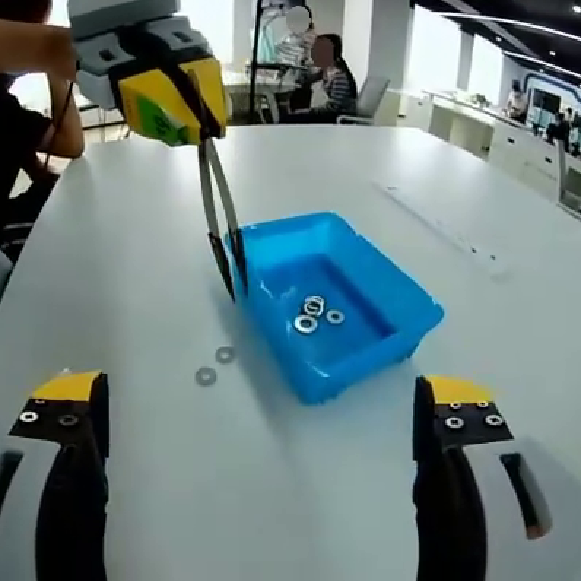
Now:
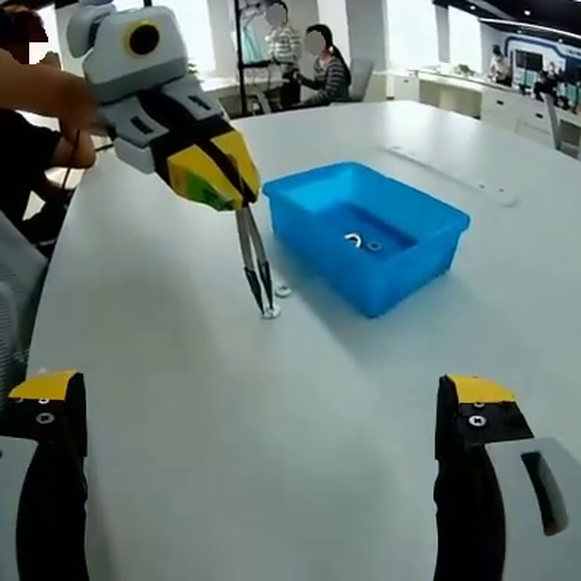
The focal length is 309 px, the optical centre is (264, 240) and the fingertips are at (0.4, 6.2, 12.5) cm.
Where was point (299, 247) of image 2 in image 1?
[253, 301]
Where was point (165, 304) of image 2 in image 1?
[110, 342]
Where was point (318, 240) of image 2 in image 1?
[272, 307]
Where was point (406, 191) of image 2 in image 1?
[383, 264]
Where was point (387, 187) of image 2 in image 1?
[364, 252]
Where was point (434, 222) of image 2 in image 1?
[404, 310]
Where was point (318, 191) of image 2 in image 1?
[290, 242]
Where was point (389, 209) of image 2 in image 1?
[362, 276]
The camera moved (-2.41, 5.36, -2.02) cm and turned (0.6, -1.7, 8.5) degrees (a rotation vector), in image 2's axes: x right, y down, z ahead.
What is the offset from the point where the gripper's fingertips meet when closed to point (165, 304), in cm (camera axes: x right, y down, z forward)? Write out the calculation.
Same point in image 1: (110, 342)
Lens distortion: too large to triangulate
Depth by eye ≈ 24.5 cm
Right of the camera ≈ -8.3 cm
Down from the camera ≈ 5.4 cm
Offset = (right, down, depth) - fingertips = (-8.3, 5.4, 24.5) - (0.4, 6.2, 12.5) = (-8.7, -0.8, 12.0) cm
Between the fingers? no
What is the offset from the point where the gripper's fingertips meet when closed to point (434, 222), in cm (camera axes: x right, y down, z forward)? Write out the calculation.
Same point in image 1: (404, 310)
Lens distortion: too large to triangulate
Depth by eye ≈ 25.4 cm
Right of the camera ≈ 15.6 cm
Down from the camera ≈ -1.6 cm
Offset = (right, down, depth) - fingertips = (15.6, -1.6, 25.4) - (0.4, 6.2, 12.5) = (15.2, -7.8, 12.9) cm
Between the fingers? no
